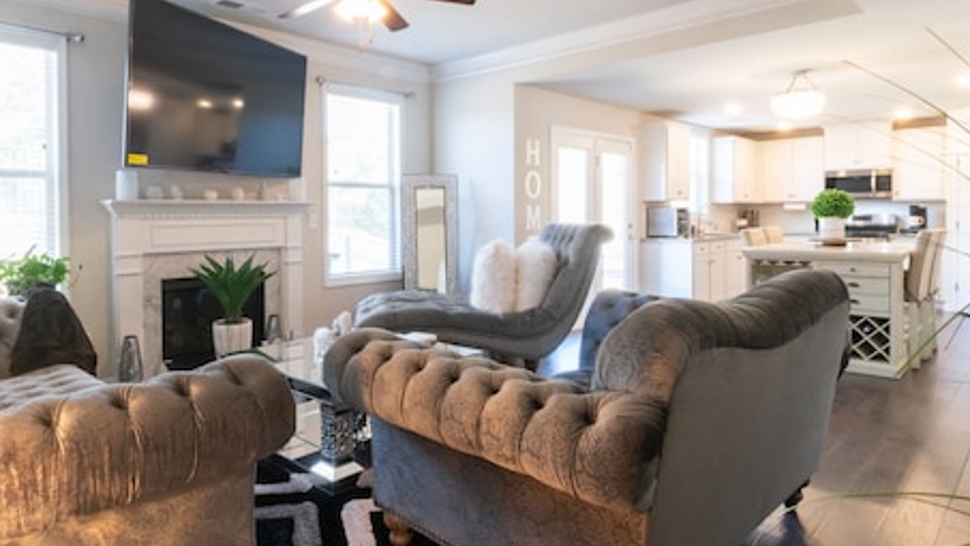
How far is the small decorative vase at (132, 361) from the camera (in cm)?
368.8
